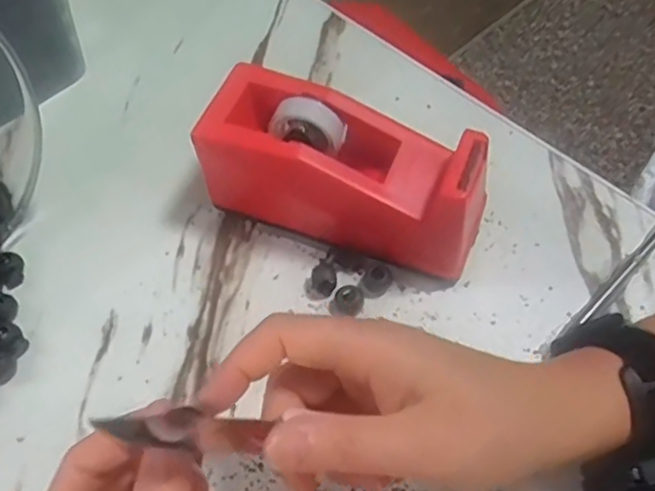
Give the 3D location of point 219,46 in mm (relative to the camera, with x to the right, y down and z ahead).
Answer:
(-77, -142, 463)

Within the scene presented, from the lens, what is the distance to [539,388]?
0.752ft

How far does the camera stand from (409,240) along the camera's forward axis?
0.34m

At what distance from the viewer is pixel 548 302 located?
34.4 cm

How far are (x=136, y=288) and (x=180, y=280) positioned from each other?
2.5 cm

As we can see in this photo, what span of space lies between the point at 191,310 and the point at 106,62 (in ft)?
0.69

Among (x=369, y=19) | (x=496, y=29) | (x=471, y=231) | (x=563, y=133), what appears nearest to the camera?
(x=471, y=231)

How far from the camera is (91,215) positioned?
38.7cm

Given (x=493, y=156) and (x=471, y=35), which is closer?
(x=493, y=156)

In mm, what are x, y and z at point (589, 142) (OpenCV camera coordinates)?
(509, -200, 1256)

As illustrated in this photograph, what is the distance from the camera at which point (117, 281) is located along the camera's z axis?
0.37m

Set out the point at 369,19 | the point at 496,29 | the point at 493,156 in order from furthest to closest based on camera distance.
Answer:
the point at 496,29 > the point at 369,19 > the point at 493,156

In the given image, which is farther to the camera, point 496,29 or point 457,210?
point 496,29

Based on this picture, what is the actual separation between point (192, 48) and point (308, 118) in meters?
0.19

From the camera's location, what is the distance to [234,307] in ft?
1.16

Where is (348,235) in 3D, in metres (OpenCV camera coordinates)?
(0.011, -0.005, 0.352)

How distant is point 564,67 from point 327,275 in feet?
3.85

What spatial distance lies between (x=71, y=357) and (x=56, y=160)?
13.4 centimetres

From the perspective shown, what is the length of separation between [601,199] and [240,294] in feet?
0.70

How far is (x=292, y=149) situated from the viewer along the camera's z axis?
321 mm

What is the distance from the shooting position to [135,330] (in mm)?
350

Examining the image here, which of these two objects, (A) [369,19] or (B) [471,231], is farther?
(A) [369,19]

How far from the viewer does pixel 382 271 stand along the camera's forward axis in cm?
34.6
